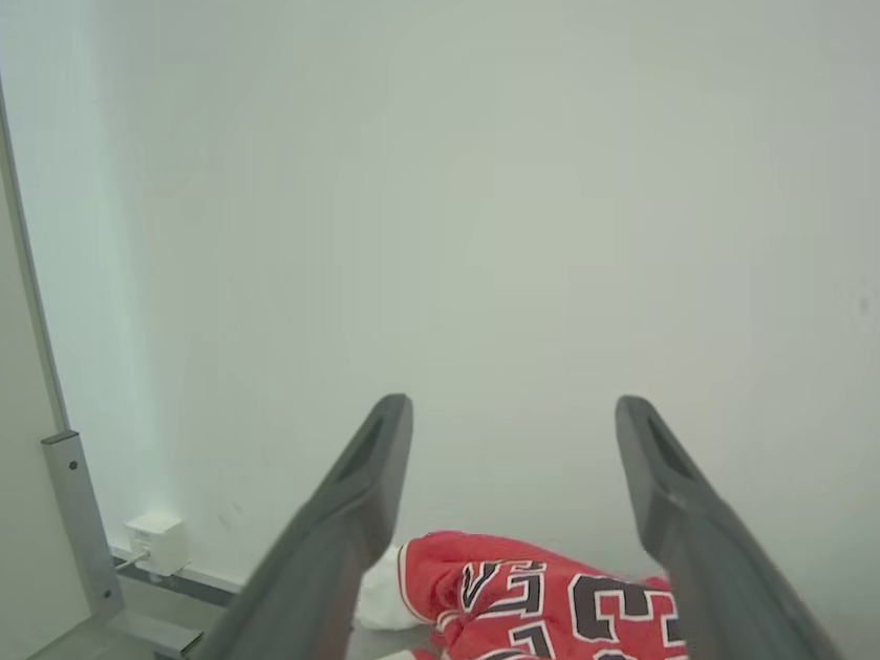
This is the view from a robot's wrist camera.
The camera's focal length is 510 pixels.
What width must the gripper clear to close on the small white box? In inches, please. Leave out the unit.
3.8
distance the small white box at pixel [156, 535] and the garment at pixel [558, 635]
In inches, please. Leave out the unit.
33.6
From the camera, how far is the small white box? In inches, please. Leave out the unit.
33.6
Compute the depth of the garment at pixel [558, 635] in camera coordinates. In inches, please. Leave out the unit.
10.7
